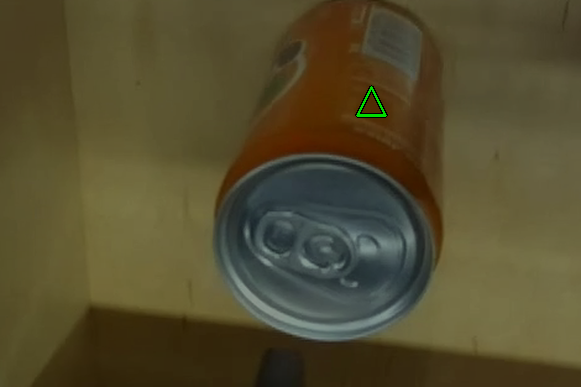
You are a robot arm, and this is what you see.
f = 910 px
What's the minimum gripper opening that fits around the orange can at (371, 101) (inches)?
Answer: Roughly 2 in
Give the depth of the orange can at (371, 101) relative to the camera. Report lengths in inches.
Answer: Roughly 9 in
